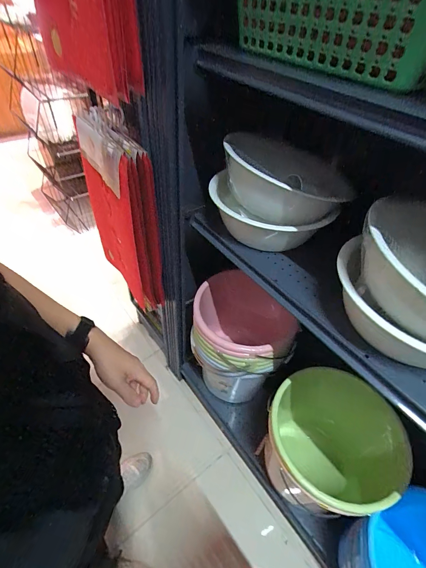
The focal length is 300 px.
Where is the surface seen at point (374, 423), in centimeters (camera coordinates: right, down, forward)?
(50.0, 43.4, 92.1)

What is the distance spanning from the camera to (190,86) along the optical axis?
21.24 inches

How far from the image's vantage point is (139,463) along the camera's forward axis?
3.757 feet

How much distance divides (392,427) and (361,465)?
19.3cm

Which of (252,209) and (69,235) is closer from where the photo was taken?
(252,209)

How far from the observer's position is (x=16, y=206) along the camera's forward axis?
208.8cm

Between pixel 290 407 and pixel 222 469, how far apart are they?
0.42 meters

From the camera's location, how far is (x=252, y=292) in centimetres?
104.8

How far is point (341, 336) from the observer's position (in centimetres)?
57.7

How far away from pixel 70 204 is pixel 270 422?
1886 millimetres

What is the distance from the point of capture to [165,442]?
4.146 feet

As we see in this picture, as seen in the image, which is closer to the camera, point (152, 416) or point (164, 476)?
point (164, 476)

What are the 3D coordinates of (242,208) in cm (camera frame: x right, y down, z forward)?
(6.9, -17.9, 70.2)

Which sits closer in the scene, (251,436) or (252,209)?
(252,209)

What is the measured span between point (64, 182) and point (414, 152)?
2.08 metres

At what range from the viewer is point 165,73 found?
57.4 cm

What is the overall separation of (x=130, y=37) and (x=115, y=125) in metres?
0.31

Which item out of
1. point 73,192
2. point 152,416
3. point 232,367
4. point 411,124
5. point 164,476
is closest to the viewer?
point 411,124

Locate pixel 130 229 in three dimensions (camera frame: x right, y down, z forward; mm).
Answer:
(-251, -165, 904)

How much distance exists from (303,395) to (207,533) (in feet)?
1.97

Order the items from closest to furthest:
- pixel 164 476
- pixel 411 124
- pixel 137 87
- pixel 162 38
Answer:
pixel 411 124 < pixel 162 38 < pixel 137 87 < pixel 164 476

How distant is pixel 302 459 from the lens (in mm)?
1097

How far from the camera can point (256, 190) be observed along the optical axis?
0.65m
